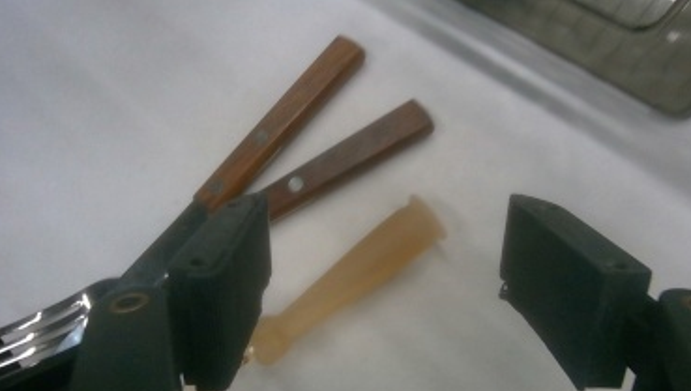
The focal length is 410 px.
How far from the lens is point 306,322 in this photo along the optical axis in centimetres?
14.3

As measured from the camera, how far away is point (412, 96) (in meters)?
0.181

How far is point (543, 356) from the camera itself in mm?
143

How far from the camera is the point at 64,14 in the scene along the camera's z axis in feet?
0.728

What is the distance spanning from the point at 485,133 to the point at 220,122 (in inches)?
4.69

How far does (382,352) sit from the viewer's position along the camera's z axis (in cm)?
15.0

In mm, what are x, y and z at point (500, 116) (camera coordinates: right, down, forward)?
(66, -34, 173)

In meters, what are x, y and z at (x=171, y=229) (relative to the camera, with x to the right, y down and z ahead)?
(-0.071, 0.014, 0.166)

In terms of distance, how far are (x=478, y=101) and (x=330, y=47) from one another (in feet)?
0.229

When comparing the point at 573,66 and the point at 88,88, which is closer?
the point at 573,66

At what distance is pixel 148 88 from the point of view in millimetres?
200

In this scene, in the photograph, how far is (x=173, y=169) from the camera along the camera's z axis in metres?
0.184

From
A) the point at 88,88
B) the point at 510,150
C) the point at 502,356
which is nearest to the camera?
the point at 502,356

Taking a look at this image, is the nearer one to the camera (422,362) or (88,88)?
(422,362)

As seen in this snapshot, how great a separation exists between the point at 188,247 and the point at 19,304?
0.487 ft

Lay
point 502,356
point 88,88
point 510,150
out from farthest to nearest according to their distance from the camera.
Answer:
point 88,88 → point 510,150 → point 502,356

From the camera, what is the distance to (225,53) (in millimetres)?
201

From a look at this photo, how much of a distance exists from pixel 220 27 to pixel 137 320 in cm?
18.1

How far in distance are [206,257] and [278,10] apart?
0.553 ft

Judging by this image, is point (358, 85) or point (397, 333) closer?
point (397, 333)

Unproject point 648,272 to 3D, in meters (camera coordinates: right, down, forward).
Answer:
(0.050, 0.013, 0.066)

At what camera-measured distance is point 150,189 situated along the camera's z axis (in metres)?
0.183

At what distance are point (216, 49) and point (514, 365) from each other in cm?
19.1
